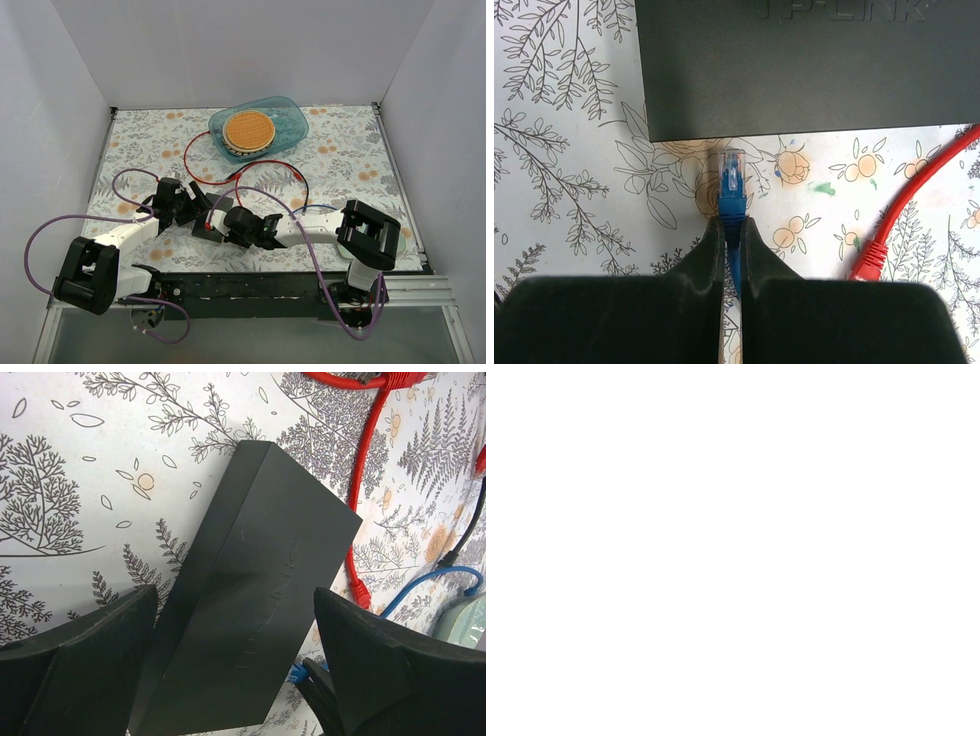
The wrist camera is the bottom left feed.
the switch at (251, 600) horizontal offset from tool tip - Right by 1 cm
